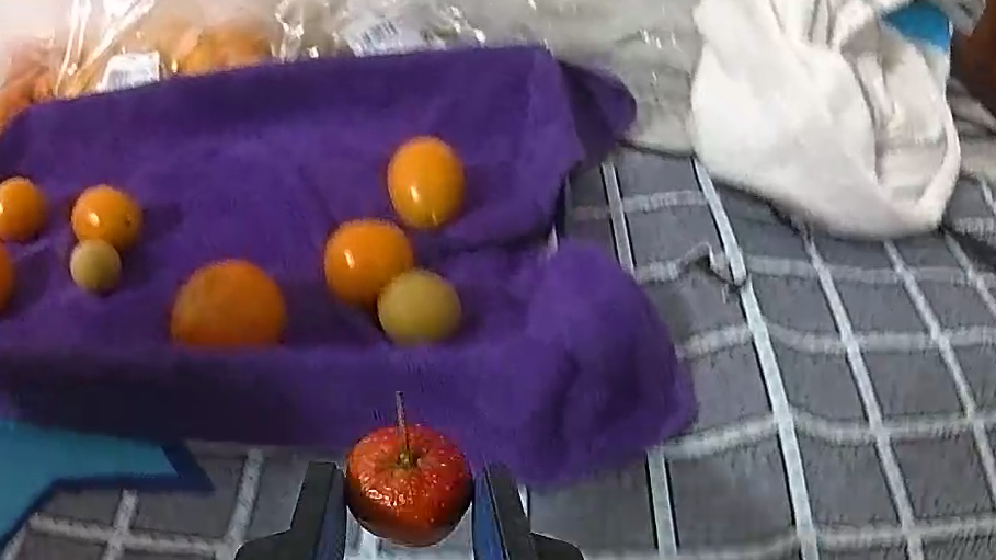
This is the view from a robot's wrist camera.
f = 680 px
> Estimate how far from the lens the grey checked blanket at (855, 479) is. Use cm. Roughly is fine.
17 cm
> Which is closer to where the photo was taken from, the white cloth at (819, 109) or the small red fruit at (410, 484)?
the small red fruit
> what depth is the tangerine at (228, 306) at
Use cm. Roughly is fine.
22 cm
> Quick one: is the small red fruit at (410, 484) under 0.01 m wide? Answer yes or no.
no
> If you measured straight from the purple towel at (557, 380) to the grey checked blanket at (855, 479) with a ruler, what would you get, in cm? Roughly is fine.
10 cm
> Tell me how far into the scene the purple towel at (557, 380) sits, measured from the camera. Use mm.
182 mm
